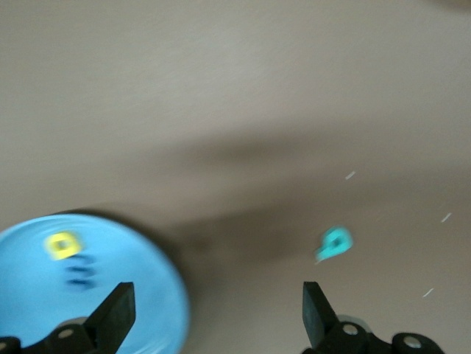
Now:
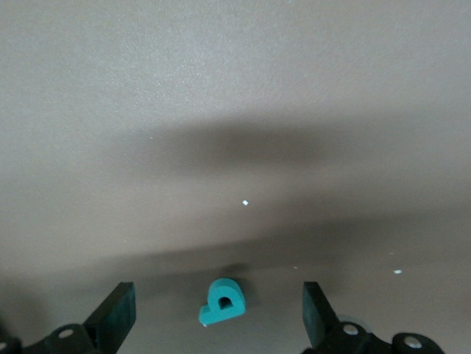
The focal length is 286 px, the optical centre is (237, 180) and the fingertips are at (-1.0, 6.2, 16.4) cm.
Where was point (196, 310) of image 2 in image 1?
[311, 252]
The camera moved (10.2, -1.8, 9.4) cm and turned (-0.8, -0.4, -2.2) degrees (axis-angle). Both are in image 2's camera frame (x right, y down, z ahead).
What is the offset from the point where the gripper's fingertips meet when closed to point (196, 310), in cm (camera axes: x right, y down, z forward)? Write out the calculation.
Same point in image 1: (311, 252)
Lens distortion: small
Corrected for the turn = (311, 252) rotated by (0.8, 0.4, 2.2) degrees = (310, 251)
Shift in x = 310 - 196 = 114 px
Pixels from centre = 310 - 237 = 73 px
Depth = (focal length * move right - pixels from centre * move ahead) / shift = (286 * 10.2 - 73 * 9.4) / 114 = (2917.2 - 686.2) / 114 = 2231 / 114 = 19.6 cm
Right of the camera = (x - centre x) * depth / focal length = (196 - 237) * 19.6 / 286 = -2.8 cm
Down from the camera = (y - centre y) * depth / focal length = (310 - 180) * 19.6 / 286 = 8.9 cm
Offset = (right, down, depth) - fingertips = (-2.8, 8.9, 19.6) - (-1.0, 6.2, 16.4) = (-1.8, 2.7, 3.2) cm
Would the fingertips close on that exact spot? no
